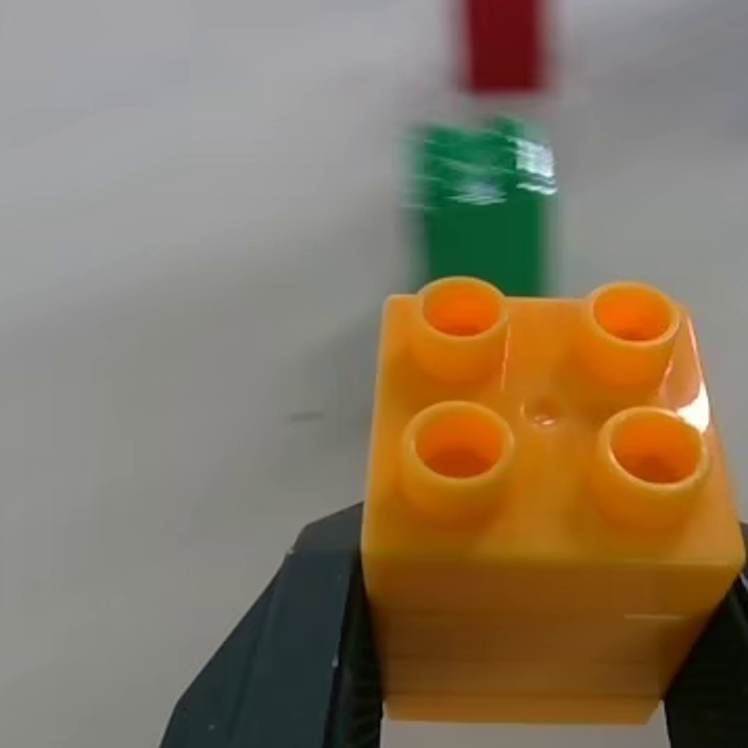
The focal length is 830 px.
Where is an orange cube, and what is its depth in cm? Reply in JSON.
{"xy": [552, 552], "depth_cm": 7.1}
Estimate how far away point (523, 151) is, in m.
0.193
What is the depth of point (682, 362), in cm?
8.4
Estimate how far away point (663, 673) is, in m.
0.084
